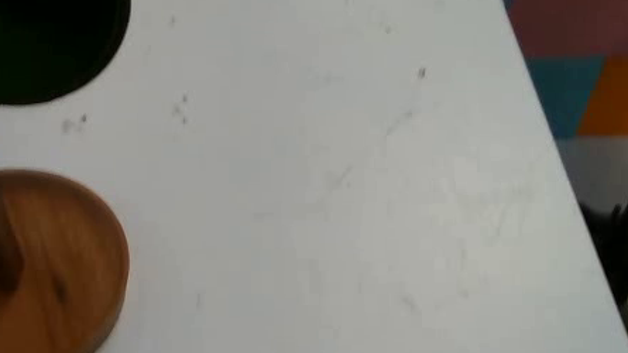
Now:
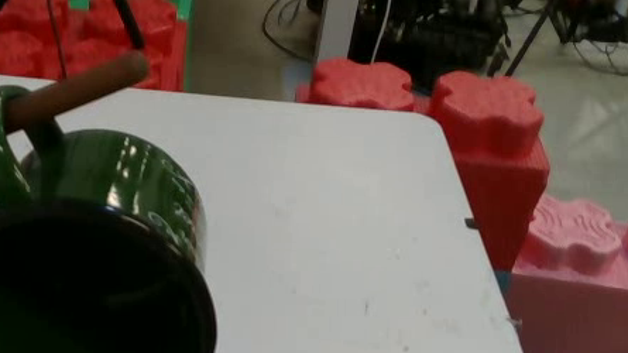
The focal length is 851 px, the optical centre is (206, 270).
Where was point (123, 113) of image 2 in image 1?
out of view
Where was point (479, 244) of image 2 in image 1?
out of view
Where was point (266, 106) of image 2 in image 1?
out of view
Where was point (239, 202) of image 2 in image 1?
out of view
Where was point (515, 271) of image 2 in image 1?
out of view
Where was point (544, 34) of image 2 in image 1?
out of view
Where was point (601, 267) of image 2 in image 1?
out of view
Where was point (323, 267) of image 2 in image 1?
out of view
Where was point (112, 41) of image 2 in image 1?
out of view
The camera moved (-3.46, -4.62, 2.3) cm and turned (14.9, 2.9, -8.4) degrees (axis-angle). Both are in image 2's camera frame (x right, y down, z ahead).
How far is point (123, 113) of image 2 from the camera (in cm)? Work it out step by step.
Match in image 1: out of view, so can't triangulate
Depth ≈ 86.1 cm
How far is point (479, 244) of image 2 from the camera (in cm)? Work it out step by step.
Match in image 1: out of view, so can't triangulate
Depth ≈ 72.2 cm
